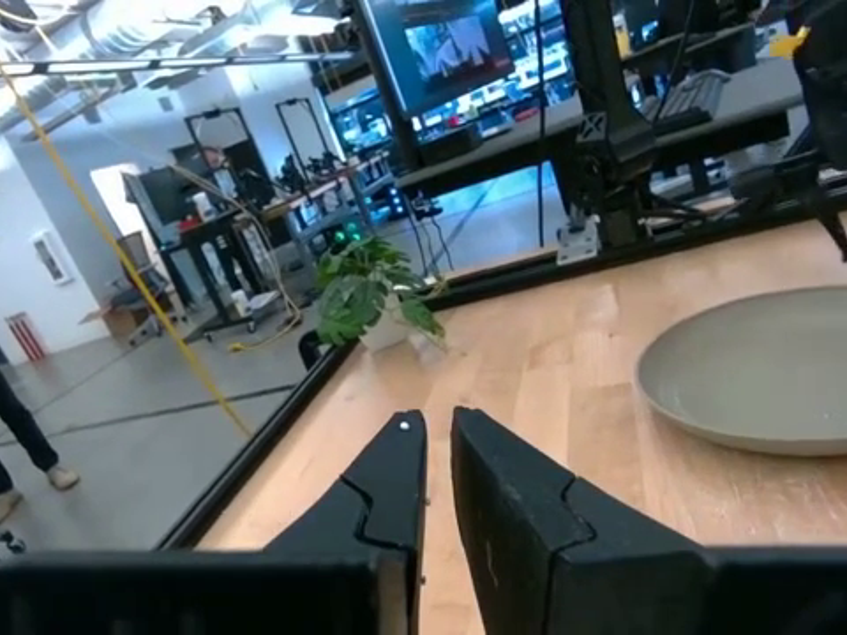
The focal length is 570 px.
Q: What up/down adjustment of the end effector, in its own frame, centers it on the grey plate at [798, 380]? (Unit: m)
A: down 0.114 m
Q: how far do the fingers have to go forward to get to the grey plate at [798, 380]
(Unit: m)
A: 0.257 m
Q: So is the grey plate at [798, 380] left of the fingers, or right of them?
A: right
